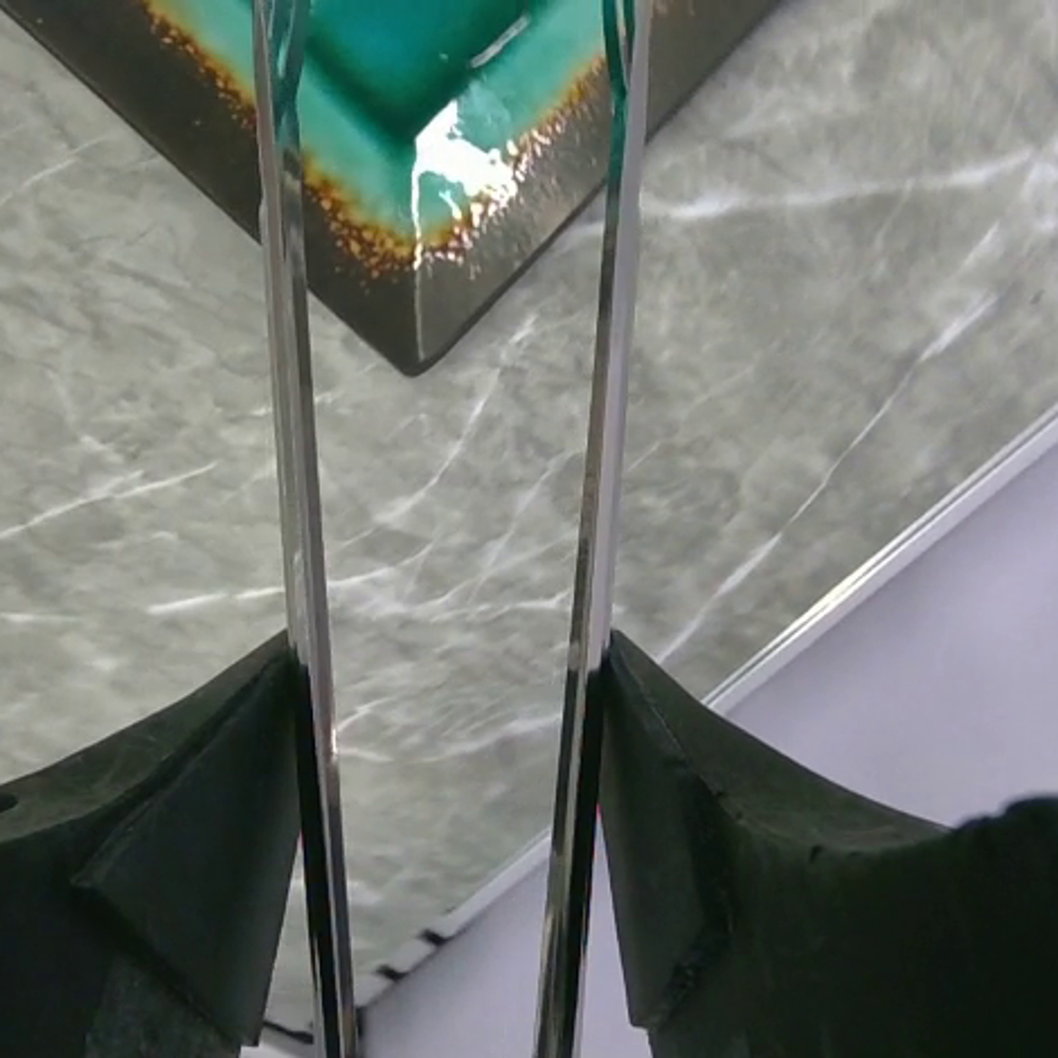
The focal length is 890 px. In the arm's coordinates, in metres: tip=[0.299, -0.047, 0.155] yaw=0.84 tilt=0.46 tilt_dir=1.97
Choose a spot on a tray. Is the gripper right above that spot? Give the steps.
Tray: at (424, 115)
Where the gripper would land: (375, 392)
Gap right in the picture ≈ 0.016 m
Gap up in the picture ≈ 0.079 m
Picture right, in the arm's axes = (cos(yaw), sin(yaw)) = (cos(0.84), sin(0.84)) = (0.667, 0.745)
Picture up, in the arm's axes = (-sin(yaw), cos(yaw)) = (-0.745, 0.667)
Move = gap right × picture right + gap up × picture up = 0.016 × (0.667, 0.745) + 0.079 × (-0.745, 0.667) = (-0.048, 0.065) m
Target = tip + move = (0.299, -0.047) + (-0.048, 0.065) = (0.251, 0.018) m
Distance to move = √((-0.048)² + 0.065²) = 0.081 m
Lined up (within 0.02 m)? 0.081 ≥ 0.02, so no
